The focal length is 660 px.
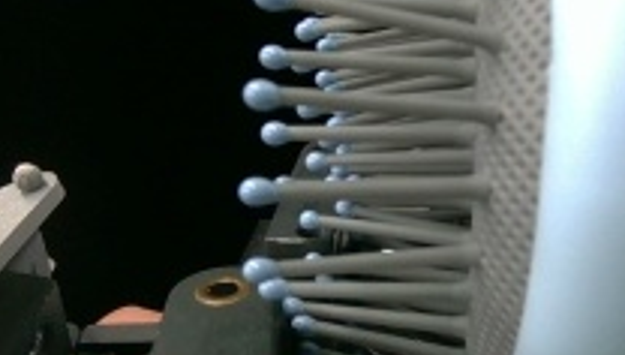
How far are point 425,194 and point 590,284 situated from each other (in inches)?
0.89

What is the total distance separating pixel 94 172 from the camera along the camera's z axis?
1249mm

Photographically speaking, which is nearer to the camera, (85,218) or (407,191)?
(407,191)

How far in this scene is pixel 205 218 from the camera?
4.457 ft

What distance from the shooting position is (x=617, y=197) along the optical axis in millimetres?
52

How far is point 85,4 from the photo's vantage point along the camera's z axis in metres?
1.166

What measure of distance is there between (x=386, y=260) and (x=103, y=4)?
3.942 ft

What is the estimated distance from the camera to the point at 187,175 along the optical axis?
132.5 cm

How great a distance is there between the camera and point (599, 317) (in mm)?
55

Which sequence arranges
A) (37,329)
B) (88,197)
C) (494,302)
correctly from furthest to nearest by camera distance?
(88,197) → (37,329) → (494,302)

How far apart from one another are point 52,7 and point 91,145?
0.246 metres

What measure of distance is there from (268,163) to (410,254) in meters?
1.312

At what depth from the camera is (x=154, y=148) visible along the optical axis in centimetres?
128.6

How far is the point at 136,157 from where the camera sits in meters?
1.276

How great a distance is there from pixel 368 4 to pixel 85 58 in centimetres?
118.9

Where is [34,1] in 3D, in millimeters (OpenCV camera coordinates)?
(-445, -288, 1127)

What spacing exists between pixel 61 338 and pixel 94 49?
1.097 m

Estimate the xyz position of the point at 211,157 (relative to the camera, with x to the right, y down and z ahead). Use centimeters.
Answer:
(-19.2, -4.0, 133.5)

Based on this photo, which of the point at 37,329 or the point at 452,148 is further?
the point at 37,329

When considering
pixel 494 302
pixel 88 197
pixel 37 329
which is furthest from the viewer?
pixel 88 197

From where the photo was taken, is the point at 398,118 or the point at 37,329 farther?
the point at 37,329

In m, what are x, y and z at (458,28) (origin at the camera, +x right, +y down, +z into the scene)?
(0.017, -0.017, 0.073)

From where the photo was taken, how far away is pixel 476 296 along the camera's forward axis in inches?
2.80
